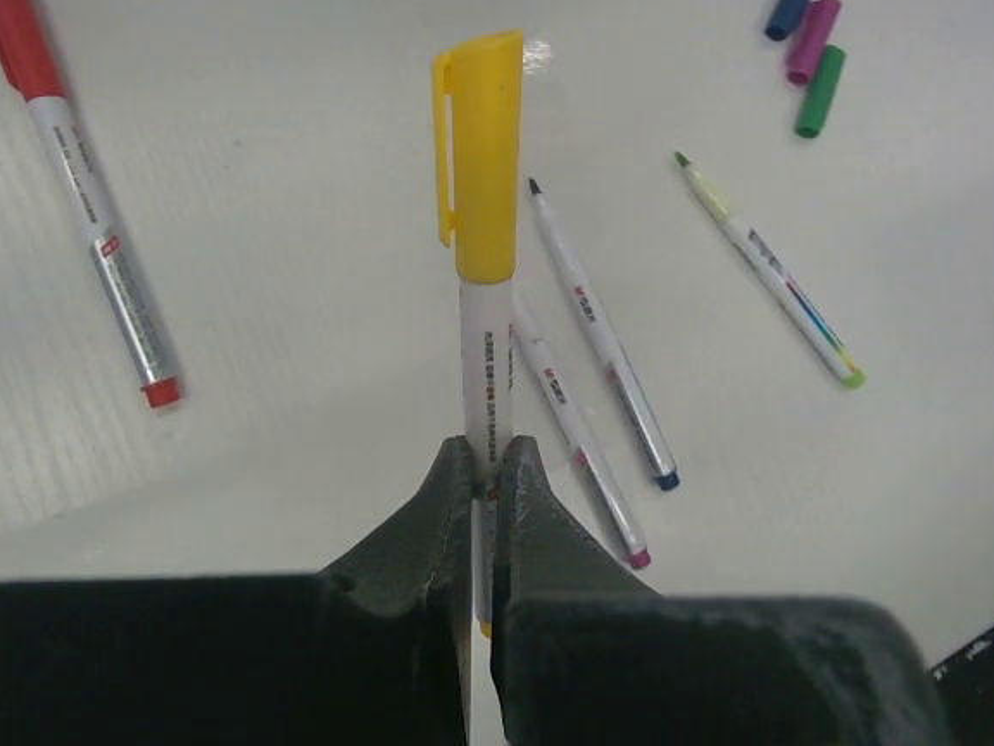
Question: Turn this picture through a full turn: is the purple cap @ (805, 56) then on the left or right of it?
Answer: right

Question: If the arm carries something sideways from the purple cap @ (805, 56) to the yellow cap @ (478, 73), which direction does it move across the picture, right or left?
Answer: left

